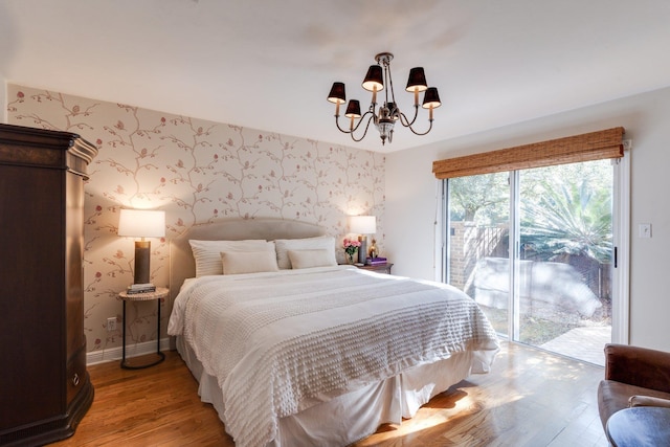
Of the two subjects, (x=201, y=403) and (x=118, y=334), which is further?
(x=118, y=334)

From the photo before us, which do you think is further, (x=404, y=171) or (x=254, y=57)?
(x=404, y=171)

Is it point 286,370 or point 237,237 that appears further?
point 237,237

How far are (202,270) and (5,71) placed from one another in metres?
2.07

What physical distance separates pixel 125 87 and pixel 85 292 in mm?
1800

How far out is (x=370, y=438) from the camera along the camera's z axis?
188cm

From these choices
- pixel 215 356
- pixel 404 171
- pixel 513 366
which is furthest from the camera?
pixel 404 171

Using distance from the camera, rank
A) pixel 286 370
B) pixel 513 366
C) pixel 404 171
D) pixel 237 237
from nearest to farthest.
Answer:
pixel 286 370 < pixel 513 366 < pixel 237 237 < pixel 404 171

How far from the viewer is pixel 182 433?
75.2 inches

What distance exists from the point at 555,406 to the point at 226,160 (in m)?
3.59

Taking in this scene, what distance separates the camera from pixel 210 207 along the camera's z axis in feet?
11.5

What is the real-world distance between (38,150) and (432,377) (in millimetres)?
2808

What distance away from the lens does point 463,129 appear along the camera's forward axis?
3707 millimetres

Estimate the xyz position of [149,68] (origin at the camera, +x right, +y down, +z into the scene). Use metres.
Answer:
(-1.32, -1.10, 2.31)

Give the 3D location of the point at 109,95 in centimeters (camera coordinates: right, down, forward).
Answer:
(-195, -111, 281)

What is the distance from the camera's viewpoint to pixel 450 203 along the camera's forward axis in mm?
4191

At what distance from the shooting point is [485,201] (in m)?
3.81

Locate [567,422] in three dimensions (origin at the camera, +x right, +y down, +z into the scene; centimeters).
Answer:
(146, 125, 204)

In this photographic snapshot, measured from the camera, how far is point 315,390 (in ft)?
5.21

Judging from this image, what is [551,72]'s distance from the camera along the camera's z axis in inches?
91.7

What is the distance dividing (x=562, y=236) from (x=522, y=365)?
131cm

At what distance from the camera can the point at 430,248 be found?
169 inches

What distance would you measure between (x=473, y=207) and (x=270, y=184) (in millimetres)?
2470
